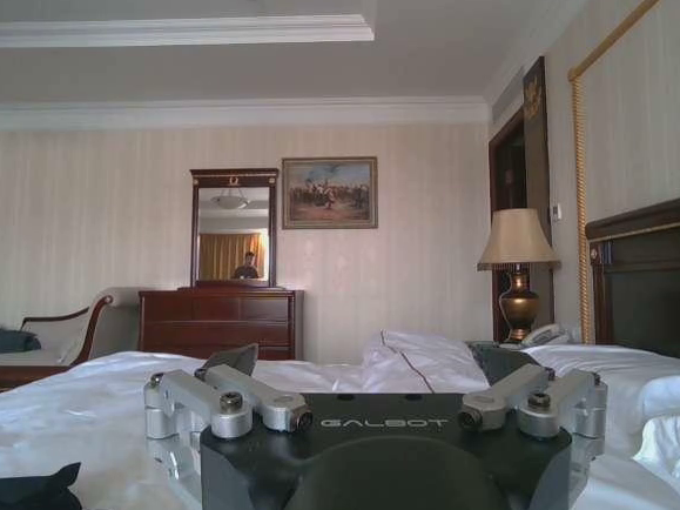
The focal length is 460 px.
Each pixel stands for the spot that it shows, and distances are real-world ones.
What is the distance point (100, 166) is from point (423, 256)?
273.6cm

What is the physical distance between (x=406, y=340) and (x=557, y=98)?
1.618 meters

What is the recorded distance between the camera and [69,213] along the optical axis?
12.365 feet

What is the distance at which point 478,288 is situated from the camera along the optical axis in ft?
11.705

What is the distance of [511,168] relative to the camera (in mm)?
3457

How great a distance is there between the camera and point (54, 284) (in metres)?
3.733

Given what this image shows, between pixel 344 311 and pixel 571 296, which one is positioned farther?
pixel 344 311

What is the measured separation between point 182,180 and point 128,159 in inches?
19.43

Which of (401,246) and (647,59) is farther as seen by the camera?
(401,246)

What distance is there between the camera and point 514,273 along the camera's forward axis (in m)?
2.370

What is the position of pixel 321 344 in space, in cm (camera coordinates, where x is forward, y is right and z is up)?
(360.0, -14.5, -69.8)

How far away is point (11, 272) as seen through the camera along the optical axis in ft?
12.318

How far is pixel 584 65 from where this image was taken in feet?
6.778

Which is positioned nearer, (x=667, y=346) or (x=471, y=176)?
(x=667, y=346)

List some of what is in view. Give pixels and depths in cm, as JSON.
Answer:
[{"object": "bed", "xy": [80, 403], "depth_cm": 111.0}, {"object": "clothes", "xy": [33, 497], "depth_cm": 57.5}]

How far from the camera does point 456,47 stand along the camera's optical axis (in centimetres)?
292.4

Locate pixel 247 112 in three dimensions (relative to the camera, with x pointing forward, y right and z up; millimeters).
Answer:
(3761, -760, 1172)

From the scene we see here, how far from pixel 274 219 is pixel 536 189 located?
194.4 cm
